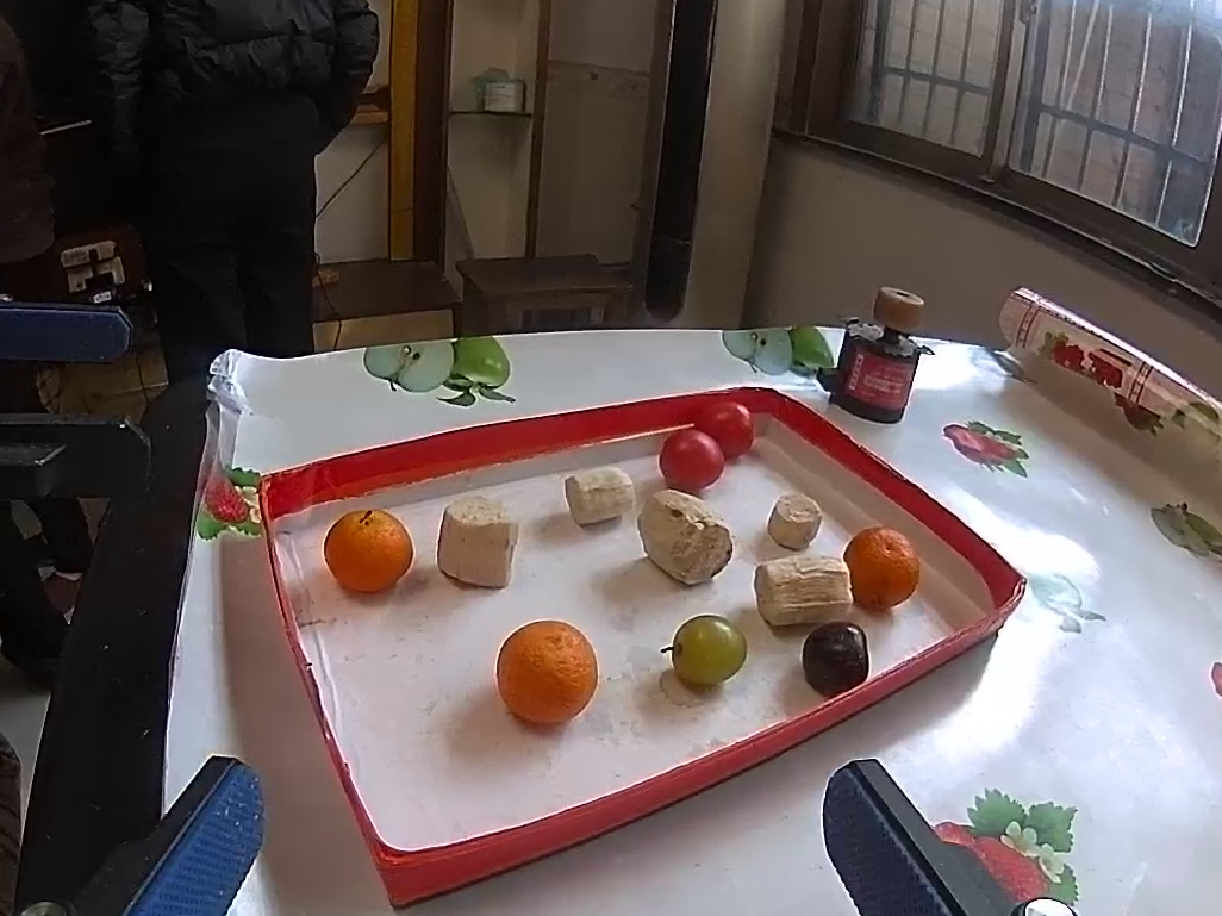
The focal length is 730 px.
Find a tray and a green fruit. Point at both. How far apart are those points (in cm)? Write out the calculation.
Tray: pixel (457, 795), depth ≈ 22.6 cm
Green fruit: pixel (709, 650), depth ≈ 25.7 cm
Gap across the image ≈ 9.7 cm
Depth gap = 25.7 − 22.6 = 3.1 cm
Total distance = √(gap across the image² + depth gap²) = √(9.7² + 3.1²) = 10.2 cm
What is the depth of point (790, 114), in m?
1.833
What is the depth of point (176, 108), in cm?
95.0
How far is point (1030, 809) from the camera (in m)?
0.222
